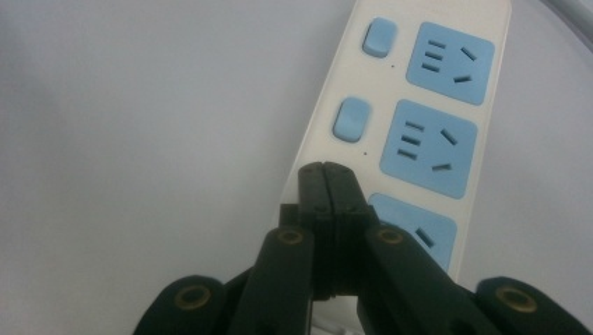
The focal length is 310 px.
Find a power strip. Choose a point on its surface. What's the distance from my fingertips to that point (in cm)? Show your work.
Where the fingertips would meet: pixel (320, 185), depth: about 11.2 cm
Power strip: pixel (400, 119), depth: about 12.5 cm
Ahead = object depth - fingertip depth = 12.5 - 11.2 = 1.3 cm
Right of the fingertips: about 3.4 cm
Down from the fingertips: about -2.6 cm
Distance = sqrt(ahead^2 + right^2 + down^2) = sqrt(1.3^2 + 3.4^2 + (-2.6)^2) = 4.5 cm
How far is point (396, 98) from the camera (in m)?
0.127
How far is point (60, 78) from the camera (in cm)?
15.5
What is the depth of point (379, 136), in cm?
12.3
